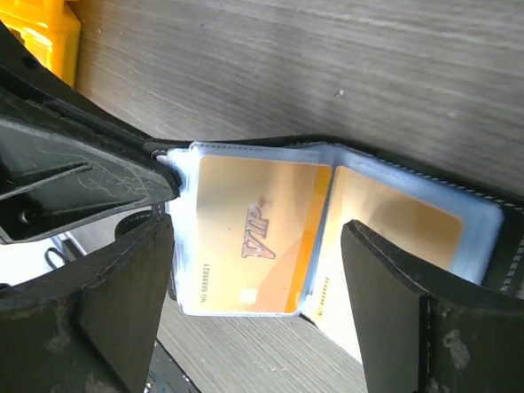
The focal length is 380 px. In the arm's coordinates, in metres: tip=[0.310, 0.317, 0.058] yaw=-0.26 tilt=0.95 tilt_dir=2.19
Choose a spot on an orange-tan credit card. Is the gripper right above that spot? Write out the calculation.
Orange-tan credit card: pixel (261, 197)
Going straight down, the gripper lands at: (286, 212)
Offset right in the image ~ -0.006 m
Offset up in the image ~ 0.008 m
Image right, in the arm's axes = (cos(yaw), sin(yaw)) = (cos(-0.26), sin(-0.26)) = (0.966, -0.257)
Image up, in the arm's axes = (-sin(yaw), cos(yaw)) = (0.257, 0.966)
Move = offset right * image right + offset up * image up = -0.006 * (0.966, -0.257) + 0.008 * (0.257, 0.966) = (-0.004, 0.009) m
New position = tip + move = (0.310, 0.317) + (-0.004, 0.009) = (0.306, 0.326) m
Distance to move = sqrt((-0.004)**2 + 0.009**2) = 0.010 m
Lined up (within 0.02 m)? 0.010 < 0.02, so yes
